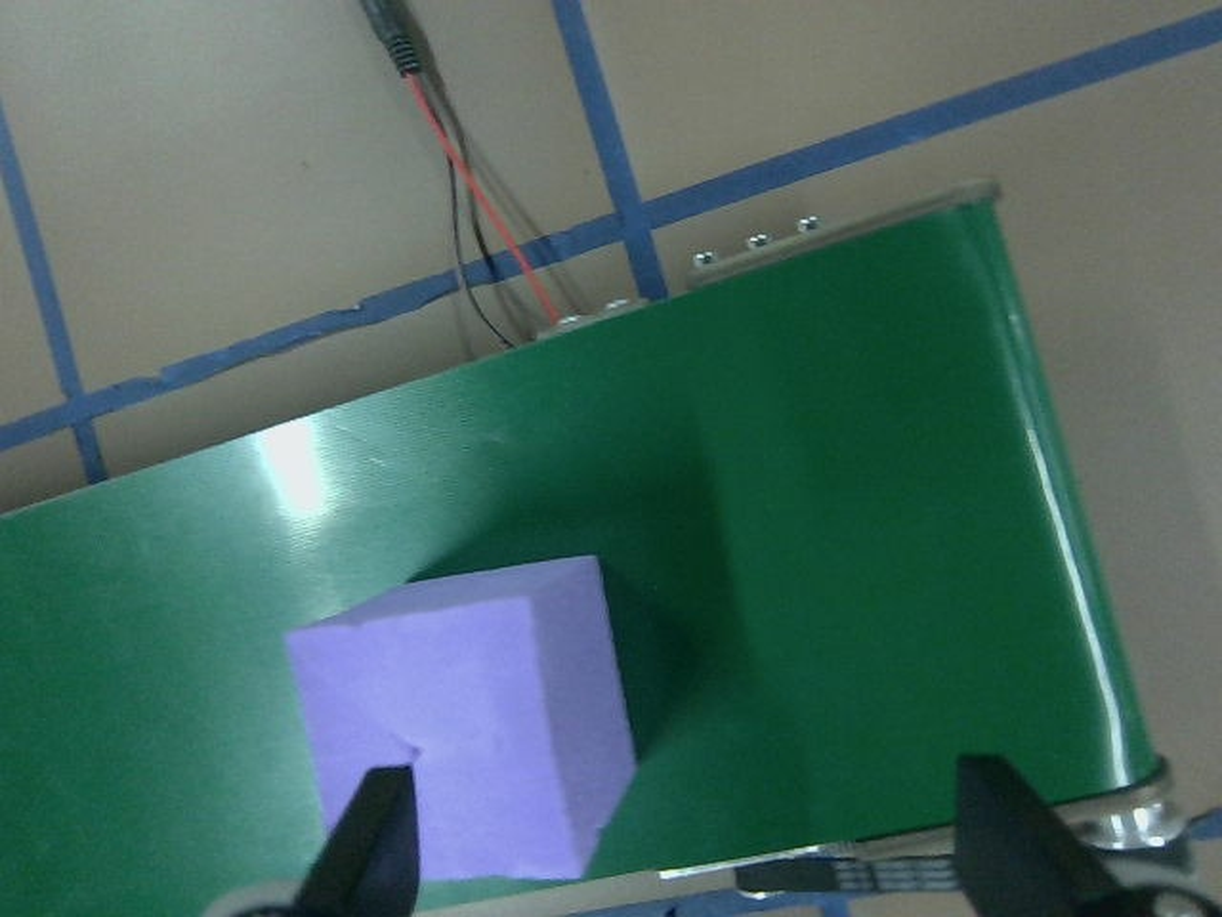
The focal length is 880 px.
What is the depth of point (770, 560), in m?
0.235
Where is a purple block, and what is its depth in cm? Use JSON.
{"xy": [468, 717], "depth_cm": 19.5}
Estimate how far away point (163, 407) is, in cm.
34.9
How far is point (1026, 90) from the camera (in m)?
0.281
